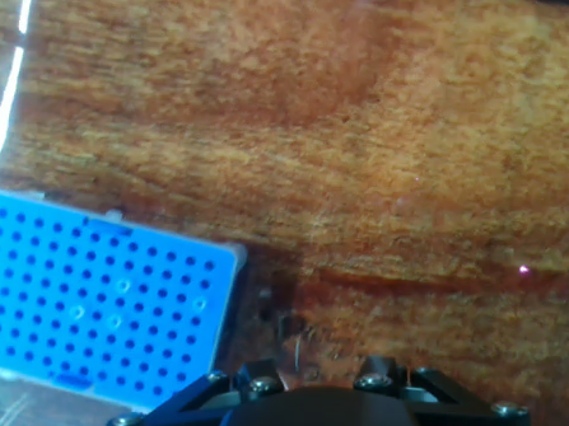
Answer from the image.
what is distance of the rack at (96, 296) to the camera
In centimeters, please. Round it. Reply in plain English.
I'd estimate 27 centimeters.
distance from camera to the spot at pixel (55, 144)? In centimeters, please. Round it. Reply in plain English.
The spot at pixel (55, 144) sits about 31 centimeters away.
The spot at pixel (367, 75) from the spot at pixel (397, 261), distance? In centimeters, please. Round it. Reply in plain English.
~10 centimeters
